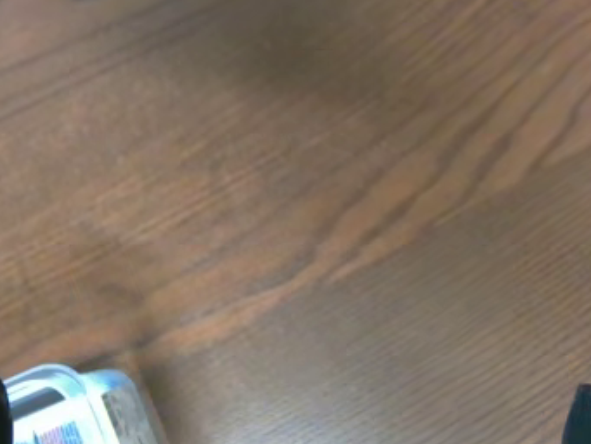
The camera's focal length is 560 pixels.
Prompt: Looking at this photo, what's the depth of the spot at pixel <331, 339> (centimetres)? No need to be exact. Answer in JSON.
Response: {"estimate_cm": 34}

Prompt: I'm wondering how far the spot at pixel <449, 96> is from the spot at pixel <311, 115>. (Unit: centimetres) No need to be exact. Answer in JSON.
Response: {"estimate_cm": 9}

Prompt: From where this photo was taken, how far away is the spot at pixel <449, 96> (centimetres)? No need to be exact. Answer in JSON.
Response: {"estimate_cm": 36}

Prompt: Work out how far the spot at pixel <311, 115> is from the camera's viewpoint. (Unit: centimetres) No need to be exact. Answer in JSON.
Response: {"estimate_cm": 36}

